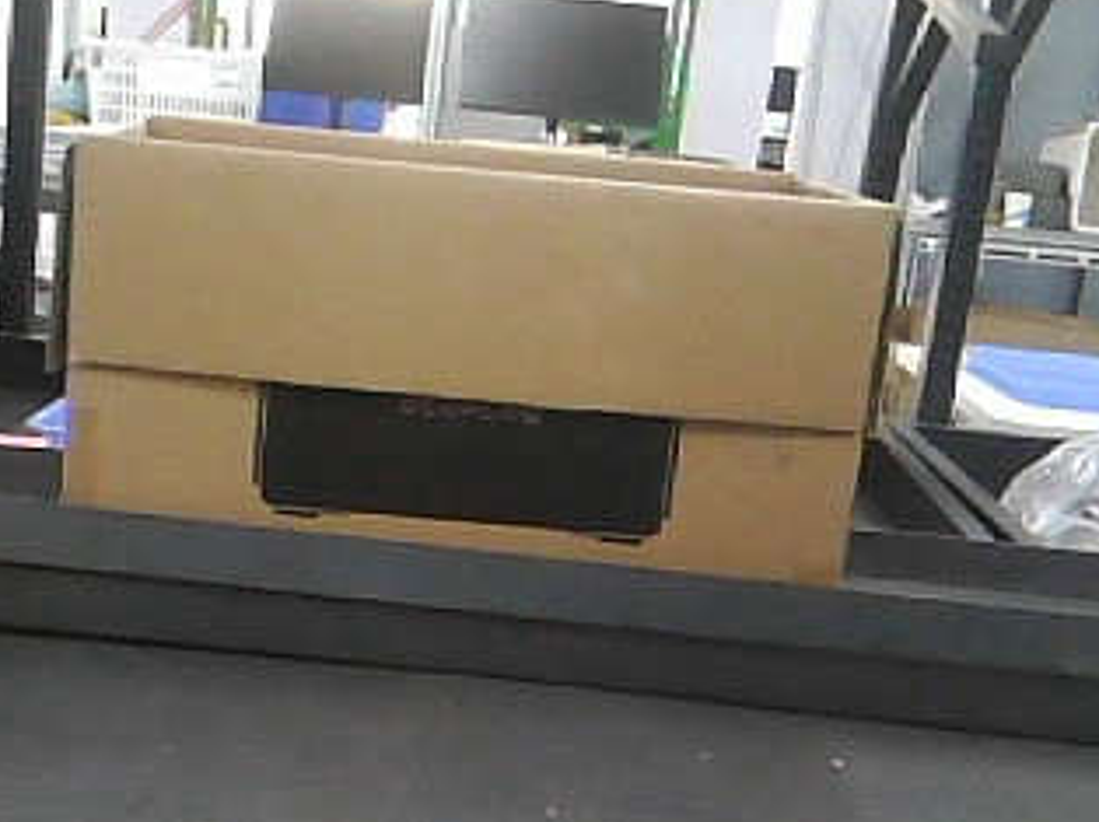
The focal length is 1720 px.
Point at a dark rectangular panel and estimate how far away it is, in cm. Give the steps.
Pixel: (467, 466)
Edges: (259, 444), (670, 479)
Size in pixels = √((670 − 259)² + (479 − 444)²) = 412 px
True size ≈ 24.5 cm
Distance from the camera = focal length × true size / size in pixels = 1720 × 24.5 / 412 = 102.3 cm
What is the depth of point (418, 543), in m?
0.995
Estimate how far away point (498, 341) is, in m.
0.990
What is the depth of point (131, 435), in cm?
101.6
